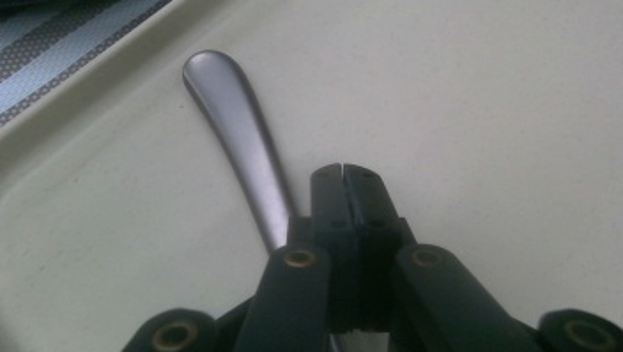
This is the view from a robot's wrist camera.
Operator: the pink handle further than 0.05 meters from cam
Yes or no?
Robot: I don't see a pink handle.
